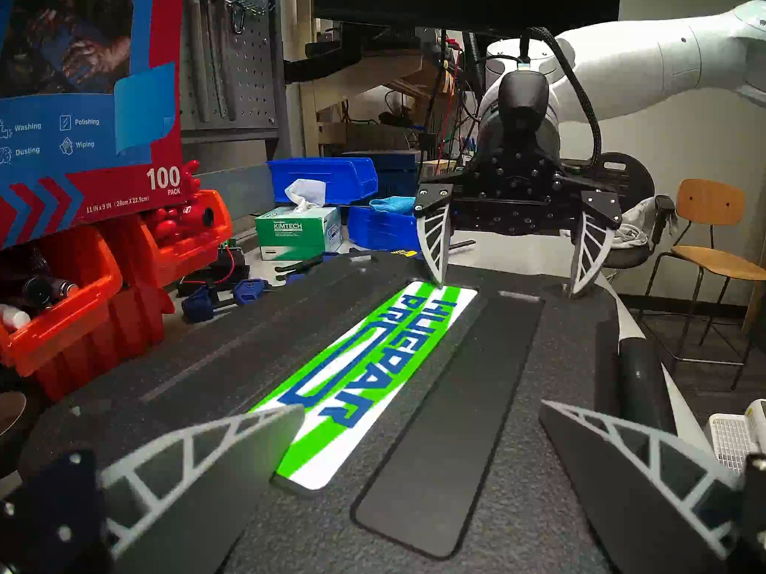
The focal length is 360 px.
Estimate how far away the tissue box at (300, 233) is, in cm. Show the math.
Real span ≈ 14.4 cm
Edges: (257, 233), (340, 233)
Span in the image = 340 − 257 = 83 px
Depth = focal length × real span / span in the image = 360 × 14.4 / 83 = 62.5 cm
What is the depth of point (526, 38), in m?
0.273
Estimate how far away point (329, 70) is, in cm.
66.6
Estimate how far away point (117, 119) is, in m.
0.213
